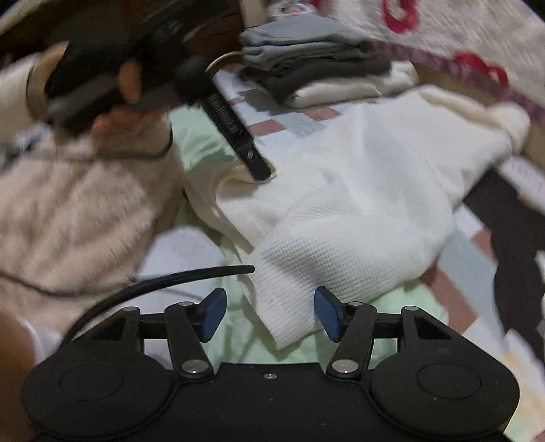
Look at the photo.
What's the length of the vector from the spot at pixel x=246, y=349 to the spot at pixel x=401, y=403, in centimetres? Estimated: 14.3 centimetres.
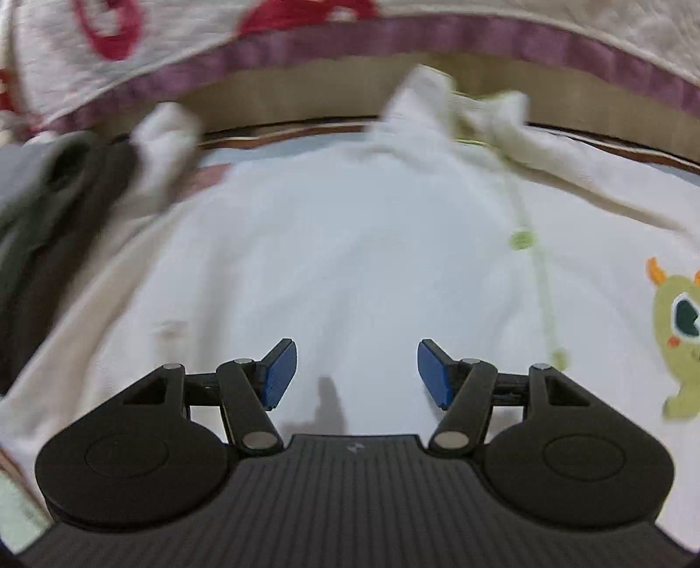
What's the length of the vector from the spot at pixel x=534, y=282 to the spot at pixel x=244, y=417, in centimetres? Estimated: 21.8 centimetres.
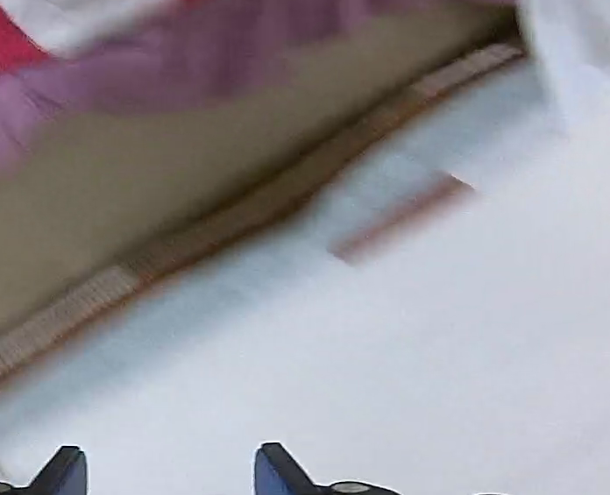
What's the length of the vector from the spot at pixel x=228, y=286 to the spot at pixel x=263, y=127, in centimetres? Estimated: 8.3 centimetres.
